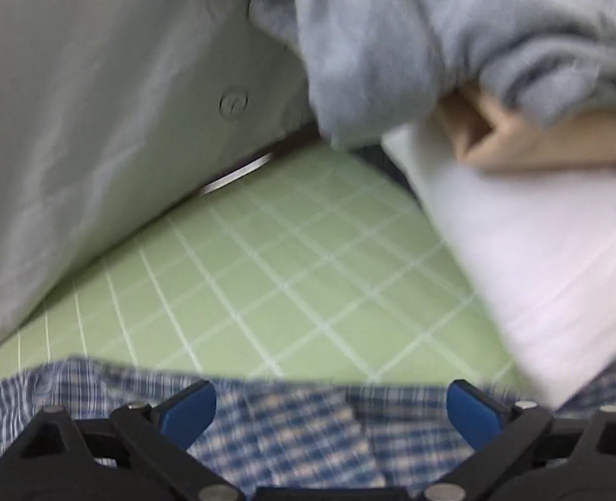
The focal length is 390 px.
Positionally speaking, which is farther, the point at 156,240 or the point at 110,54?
the point at 156,240

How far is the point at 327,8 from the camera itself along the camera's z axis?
133 millimetres

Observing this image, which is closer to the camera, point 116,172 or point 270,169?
point 116,172

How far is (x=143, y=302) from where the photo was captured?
273mm

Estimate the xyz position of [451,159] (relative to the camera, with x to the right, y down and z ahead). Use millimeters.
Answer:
(67, -44, 169)

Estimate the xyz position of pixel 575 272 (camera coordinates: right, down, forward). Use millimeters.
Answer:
(117, 7, 139)

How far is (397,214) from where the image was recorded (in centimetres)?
28.3

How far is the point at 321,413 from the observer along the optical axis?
166mm

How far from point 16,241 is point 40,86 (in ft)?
0.424

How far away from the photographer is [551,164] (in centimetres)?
14.7

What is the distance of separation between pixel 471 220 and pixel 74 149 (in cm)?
27.4

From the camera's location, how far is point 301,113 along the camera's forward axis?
35.3cm

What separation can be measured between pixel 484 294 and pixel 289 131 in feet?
0.847

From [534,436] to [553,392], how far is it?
0.095m

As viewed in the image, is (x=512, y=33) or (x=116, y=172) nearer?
(x=512, y=33)

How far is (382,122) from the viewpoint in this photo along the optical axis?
13.9cm

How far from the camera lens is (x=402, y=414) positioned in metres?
0.156

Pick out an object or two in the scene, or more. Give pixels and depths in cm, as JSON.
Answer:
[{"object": "white folded cloth", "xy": [581, 261], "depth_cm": 14.0}, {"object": "white grid lines", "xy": [282, 283], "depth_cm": 25.4}, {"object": "blue-and-white checked cotton shirt", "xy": [296, 437], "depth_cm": 15.4}, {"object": "grey-blue knit garment", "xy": [430, 32], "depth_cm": 11.8}]
